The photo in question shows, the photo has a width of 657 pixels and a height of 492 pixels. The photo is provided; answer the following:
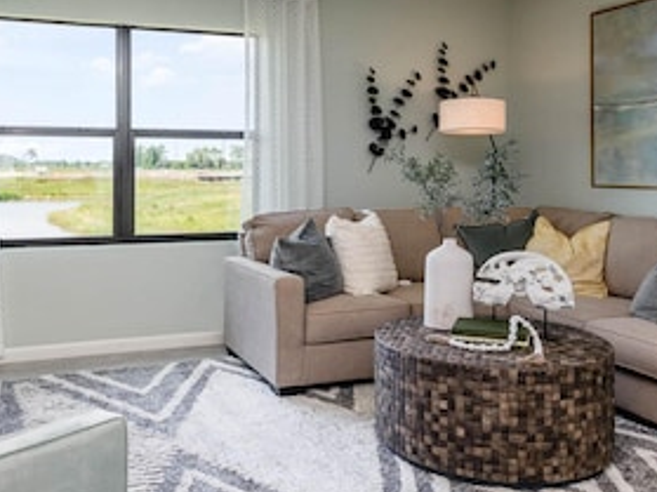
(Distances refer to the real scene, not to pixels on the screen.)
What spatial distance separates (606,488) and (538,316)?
1262 mm

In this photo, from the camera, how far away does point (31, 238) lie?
15.2ft

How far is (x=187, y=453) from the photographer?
3.12 meters

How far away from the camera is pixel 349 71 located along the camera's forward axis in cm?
528

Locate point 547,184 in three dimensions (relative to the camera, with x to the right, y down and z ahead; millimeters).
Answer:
(1529, -433, 5429)

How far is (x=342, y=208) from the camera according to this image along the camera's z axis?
16.9ft

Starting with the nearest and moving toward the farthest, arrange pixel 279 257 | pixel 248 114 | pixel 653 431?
pixel 653 431
pixel 279 257
pixel 248 114

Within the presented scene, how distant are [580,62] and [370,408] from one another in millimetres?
2801

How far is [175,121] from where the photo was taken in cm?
496

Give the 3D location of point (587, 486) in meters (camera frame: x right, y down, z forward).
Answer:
(0.92, 0.85, 2.79)

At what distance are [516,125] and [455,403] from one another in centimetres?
337

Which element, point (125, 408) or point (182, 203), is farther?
point (182, 203)

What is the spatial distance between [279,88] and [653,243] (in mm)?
2431

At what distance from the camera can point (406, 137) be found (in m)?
5.47

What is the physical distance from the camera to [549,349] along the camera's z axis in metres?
2.95

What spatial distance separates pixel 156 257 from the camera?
491 centimetres

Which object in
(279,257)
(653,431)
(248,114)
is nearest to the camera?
(653,431)

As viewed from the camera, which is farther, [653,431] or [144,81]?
[144,81]

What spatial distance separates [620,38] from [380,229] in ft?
6.16

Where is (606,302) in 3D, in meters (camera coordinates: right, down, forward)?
(1.44, 0.29, 4.06)

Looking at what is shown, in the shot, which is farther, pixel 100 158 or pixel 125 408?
pixel 100 158

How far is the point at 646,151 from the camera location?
179 inches

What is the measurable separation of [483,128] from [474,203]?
87 centimetres
